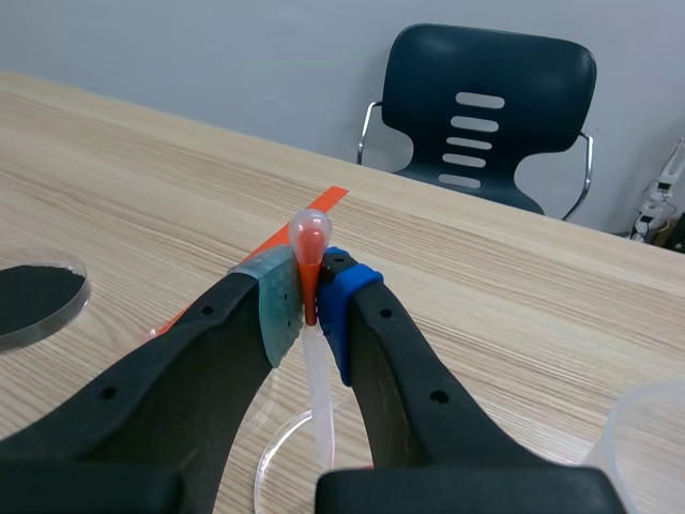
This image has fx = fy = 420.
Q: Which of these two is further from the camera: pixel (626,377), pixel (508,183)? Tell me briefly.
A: Farther: pixel (508,183)
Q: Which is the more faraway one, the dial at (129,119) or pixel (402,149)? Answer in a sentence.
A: The camera can't see the dial from here.
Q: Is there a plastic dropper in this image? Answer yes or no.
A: yes
